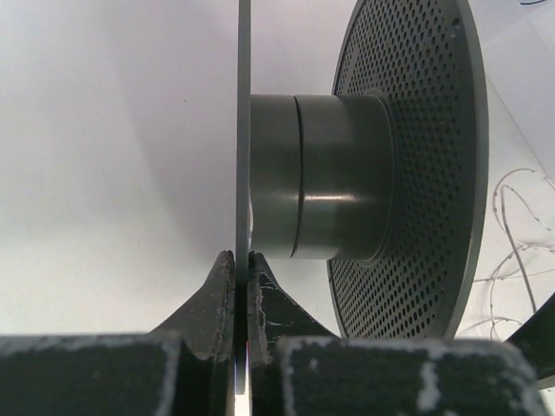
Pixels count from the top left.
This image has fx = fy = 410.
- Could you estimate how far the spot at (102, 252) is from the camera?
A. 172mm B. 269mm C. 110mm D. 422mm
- B
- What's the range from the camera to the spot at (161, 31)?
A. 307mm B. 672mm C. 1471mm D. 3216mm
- A
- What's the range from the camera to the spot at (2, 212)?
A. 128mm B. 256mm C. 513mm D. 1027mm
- B
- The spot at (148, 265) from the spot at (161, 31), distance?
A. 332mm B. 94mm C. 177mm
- C
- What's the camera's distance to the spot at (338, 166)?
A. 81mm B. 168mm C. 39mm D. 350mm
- B
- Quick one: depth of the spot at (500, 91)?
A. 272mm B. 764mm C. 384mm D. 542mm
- C
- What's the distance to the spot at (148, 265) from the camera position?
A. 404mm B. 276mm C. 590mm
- B
